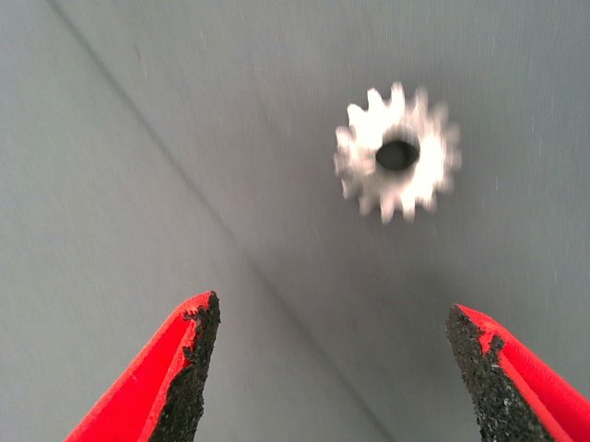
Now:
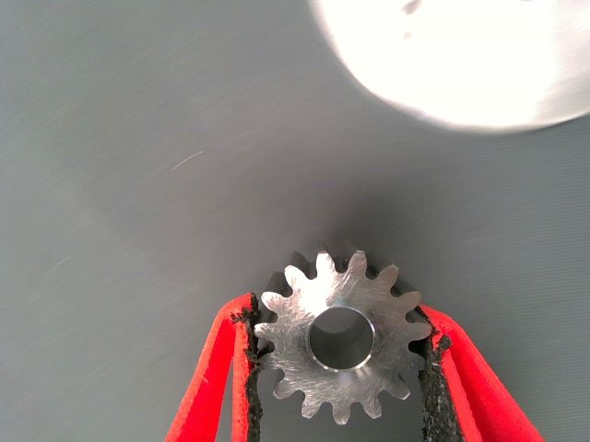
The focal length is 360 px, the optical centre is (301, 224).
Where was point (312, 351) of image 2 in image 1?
moved
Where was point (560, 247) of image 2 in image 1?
out of view
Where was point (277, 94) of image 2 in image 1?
out of view
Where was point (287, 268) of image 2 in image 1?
moved
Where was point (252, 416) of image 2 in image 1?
on the gripper
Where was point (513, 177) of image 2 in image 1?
out of view
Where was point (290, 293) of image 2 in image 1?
moved
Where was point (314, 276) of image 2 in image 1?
moved
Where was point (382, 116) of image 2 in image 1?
out of view
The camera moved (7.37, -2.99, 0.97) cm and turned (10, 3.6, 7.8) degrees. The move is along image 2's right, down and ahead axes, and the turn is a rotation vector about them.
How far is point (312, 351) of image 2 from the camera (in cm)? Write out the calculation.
In image 1: it moved, so can't triangulate
Estimated depth: about 8.2 cm
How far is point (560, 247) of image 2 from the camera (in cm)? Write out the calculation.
In image 1: out of view, so can't triangulate
Estimated depth: about 13.2 cm
